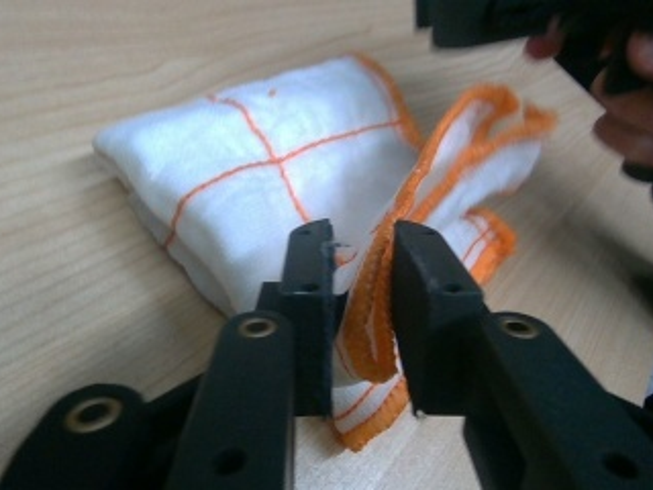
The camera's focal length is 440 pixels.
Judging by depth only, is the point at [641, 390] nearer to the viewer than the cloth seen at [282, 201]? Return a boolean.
false
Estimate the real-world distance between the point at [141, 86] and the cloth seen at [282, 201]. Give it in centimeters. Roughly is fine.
9 cm
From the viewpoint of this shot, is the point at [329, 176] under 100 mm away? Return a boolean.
false
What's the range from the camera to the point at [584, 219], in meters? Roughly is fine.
0.29 m
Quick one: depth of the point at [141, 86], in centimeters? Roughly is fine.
18 cm
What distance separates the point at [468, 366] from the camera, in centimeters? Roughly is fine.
8 cm
